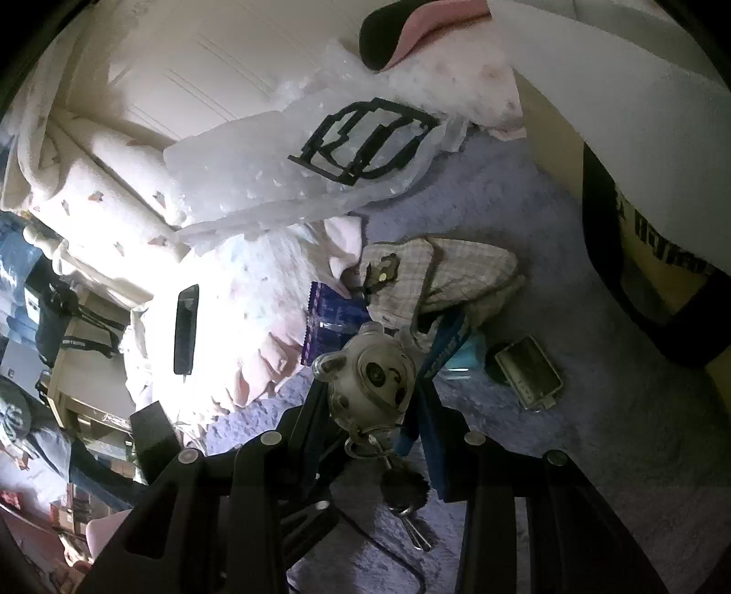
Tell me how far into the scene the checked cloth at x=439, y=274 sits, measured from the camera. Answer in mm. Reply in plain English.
It's about 176 mm away.
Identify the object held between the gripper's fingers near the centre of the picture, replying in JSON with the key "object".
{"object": "panda keychain"}
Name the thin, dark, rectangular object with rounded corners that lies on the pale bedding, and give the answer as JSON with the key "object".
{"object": "phone"}
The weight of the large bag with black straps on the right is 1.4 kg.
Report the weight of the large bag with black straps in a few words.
1.4 kg
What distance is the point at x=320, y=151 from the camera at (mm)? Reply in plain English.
Roughly 315 mm from the viewpoint.
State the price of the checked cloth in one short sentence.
The photo doesn't show what the checked cloth cost, so I can't tell.
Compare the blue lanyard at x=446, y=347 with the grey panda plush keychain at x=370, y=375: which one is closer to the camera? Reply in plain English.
Going with the grey panda plush keychain.
